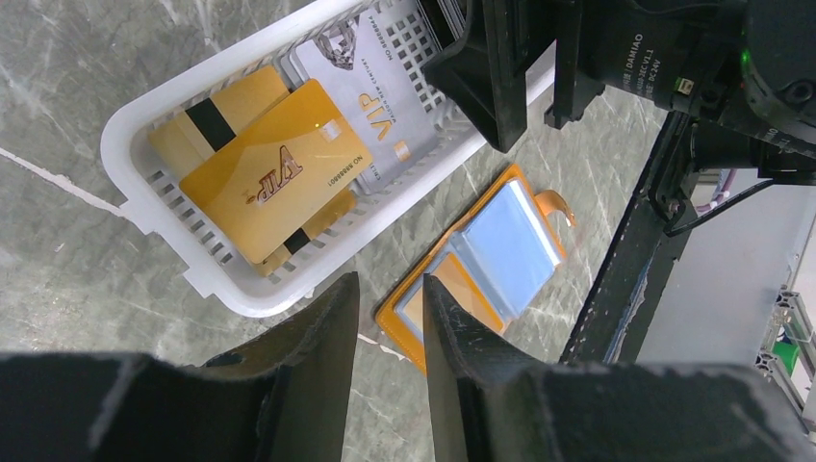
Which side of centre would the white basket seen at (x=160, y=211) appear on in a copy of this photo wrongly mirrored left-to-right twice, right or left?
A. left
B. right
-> A
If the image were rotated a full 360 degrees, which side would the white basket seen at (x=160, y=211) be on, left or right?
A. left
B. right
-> A
